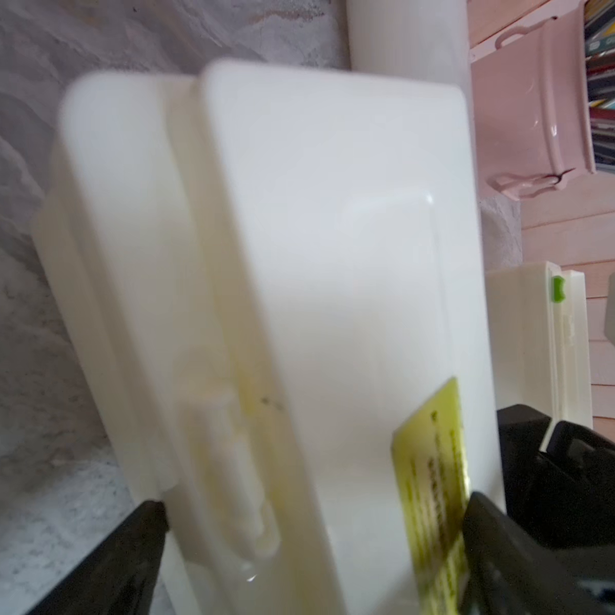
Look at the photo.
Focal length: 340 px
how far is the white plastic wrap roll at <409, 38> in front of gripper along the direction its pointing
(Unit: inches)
6.8 inches.
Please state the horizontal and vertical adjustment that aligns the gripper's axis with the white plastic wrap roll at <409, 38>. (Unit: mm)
Right: 54 millimetres / up: 130 millimetres.
